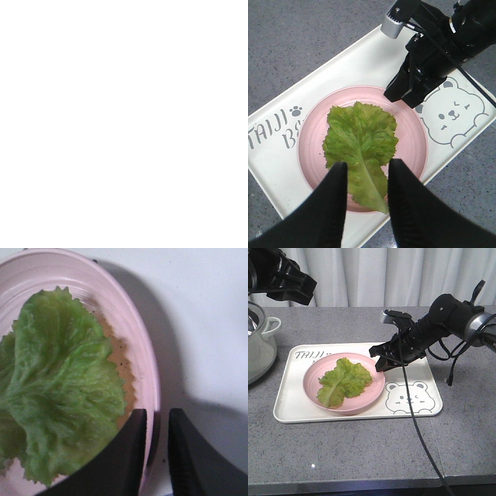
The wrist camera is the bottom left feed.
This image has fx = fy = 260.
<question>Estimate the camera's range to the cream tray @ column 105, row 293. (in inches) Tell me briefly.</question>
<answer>It's roughly 6.6 inches from the lens.</answer>
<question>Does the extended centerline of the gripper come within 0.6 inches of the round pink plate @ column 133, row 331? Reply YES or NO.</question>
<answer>NO.</answer>
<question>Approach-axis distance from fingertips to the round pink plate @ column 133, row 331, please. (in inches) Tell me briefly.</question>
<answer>That'd be 2.1 inches.</answer>
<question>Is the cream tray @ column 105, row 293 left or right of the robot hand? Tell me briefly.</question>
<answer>My answer: left.</answer>
